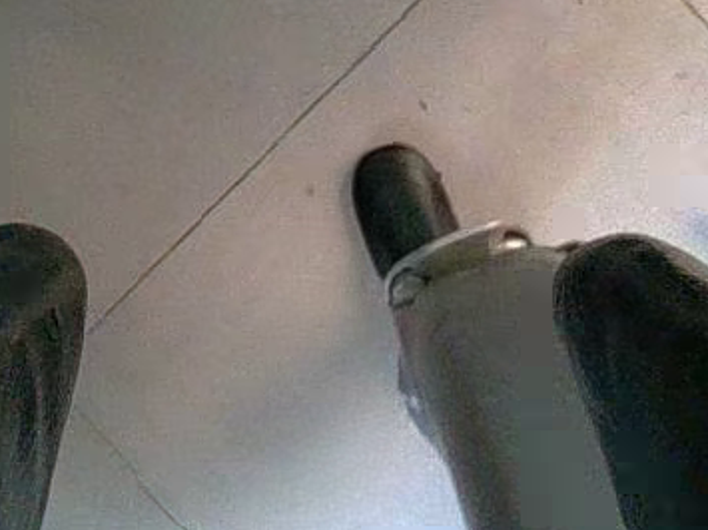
how far is the surface at (318, 485) from the pale tiled floor at (228, 22) in real life
Give it in metres. 0.376 meters
Checking: how far is the pale tiled floor at (228, 22) from my camera right now in metres? 0.608 meters
delta depth the surface at (381, 128) vs the surface at (4, 303) in metres? 0.542 meters
Estimate the camera's range to the surface at (302, 216). Give it in metres. 0.632 meters
Report the depth value at the surface at (148, 327). Give it in metres. 0.652 meters
between the surface at (318, 485) and the surface at (645, 403) which is further from camera the surface at (318, 485)
